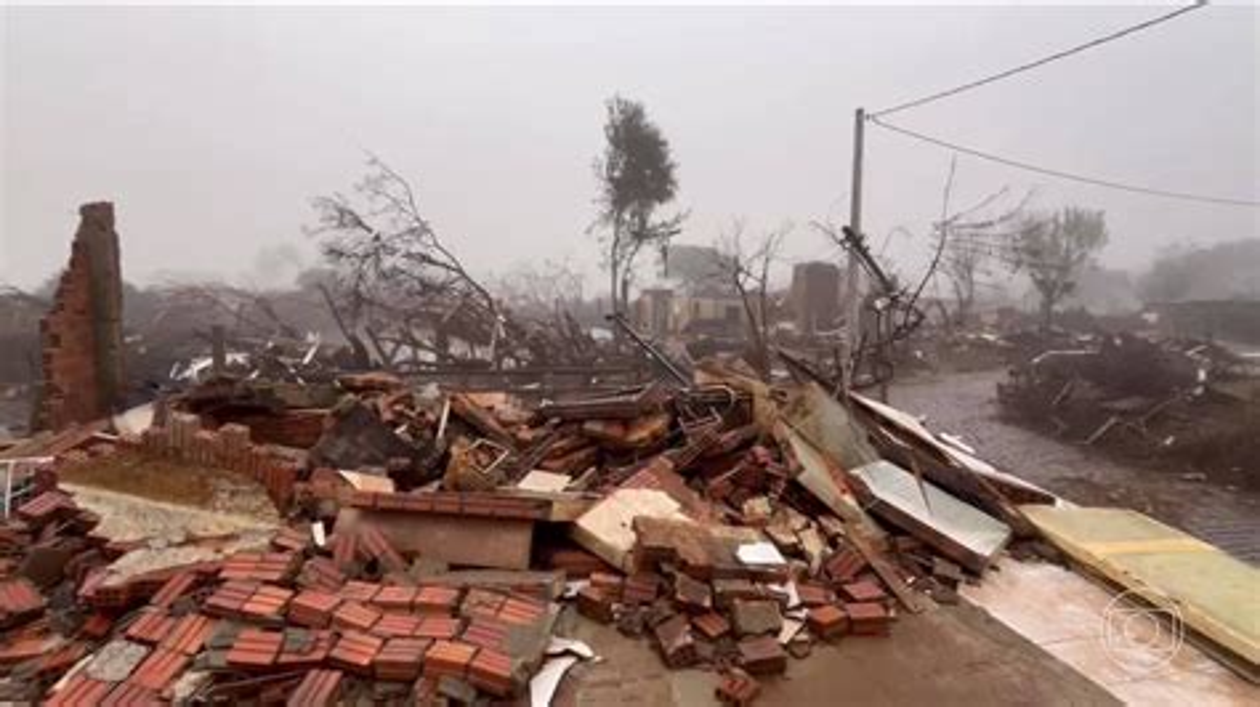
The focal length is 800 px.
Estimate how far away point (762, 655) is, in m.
3.889
